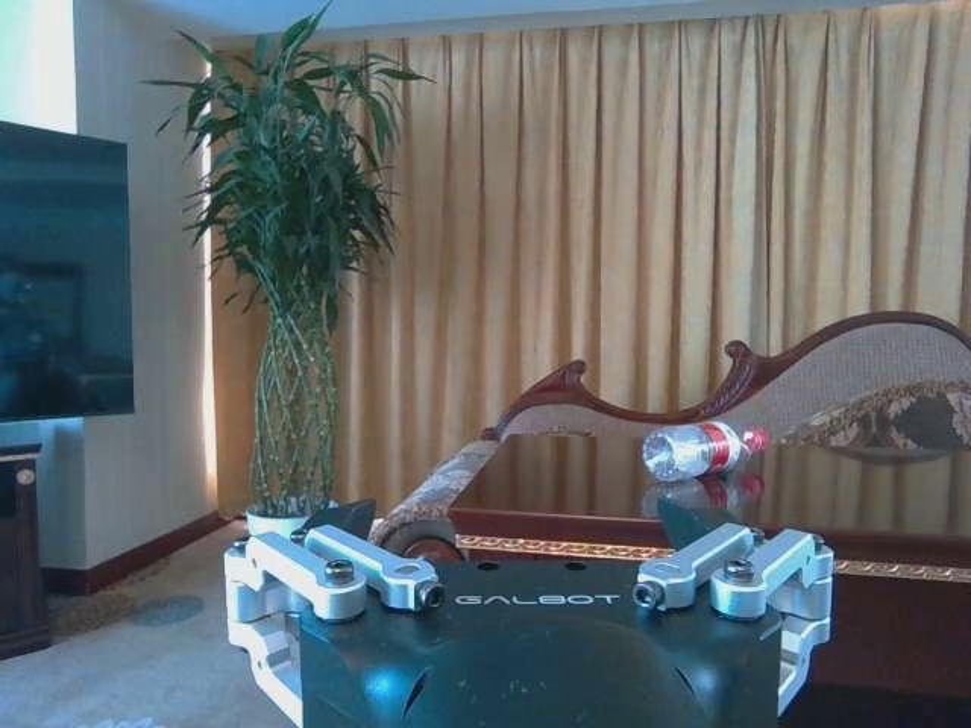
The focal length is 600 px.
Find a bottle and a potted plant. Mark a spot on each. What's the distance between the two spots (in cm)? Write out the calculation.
Bottle: at (689, 451), depth ≈ 70.0 cm
Potted plant: at (292, 197), depth ≈ 202.6 cm
Difference across the image ≈ 113.5 cm
Depth difference = 202.6 − 70.0 = 132.6 cm
Distance = √(difference across the image² + depth difference²) = √(113.5² + 132.6²) = 174.5 cm
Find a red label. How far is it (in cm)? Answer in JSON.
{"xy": [719, 443], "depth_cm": 72.5}
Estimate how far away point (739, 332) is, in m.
2.493
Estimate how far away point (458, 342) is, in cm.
278.5
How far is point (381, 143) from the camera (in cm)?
238.9
